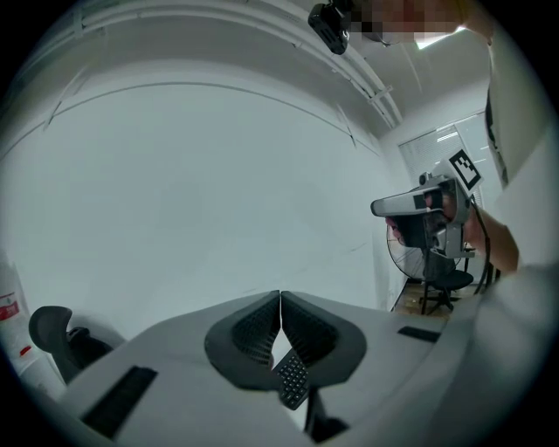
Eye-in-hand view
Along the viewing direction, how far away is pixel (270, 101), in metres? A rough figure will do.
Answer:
about 0.66 metres
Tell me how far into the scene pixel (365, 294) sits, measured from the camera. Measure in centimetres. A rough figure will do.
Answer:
about 83 centimetres
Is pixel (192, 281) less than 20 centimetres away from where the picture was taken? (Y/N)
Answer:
N
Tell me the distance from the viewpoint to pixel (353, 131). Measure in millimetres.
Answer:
about 1210 millimetres
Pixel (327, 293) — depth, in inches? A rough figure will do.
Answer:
about 26 inches
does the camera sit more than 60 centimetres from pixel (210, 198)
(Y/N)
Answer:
N
